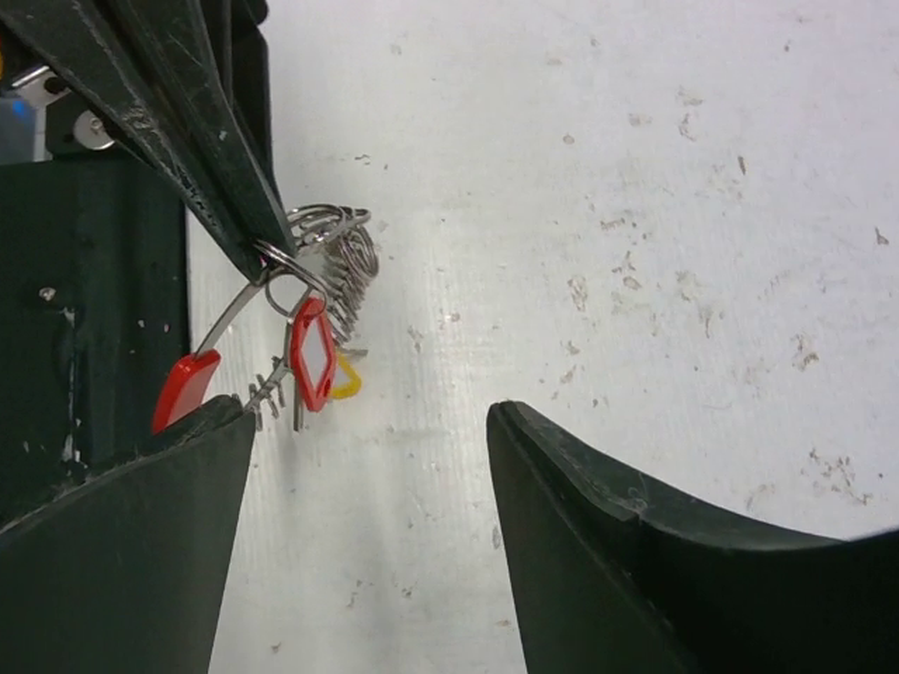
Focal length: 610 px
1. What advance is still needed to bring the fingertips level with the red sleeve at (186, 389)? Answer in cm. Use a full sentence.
Depth-wise, along the approach, the red sleeve at (186, 389) lies in front of the fingers by 1.5 centimeters.
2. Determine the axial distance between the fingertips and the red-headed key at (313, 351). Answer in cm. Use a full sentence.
In the gripper's forward direction, the gap from the tips to the red-headed key at (313, 351) measures 3.4 centimeters.
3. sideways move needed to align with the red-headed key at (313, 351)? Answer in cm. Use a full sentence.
The left/right displacement of the red-headed key at (313, 351) relative to the tool tip is 1.7 centimeters left.
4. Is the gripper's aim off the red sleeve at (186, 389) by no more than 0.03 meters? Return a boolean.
False
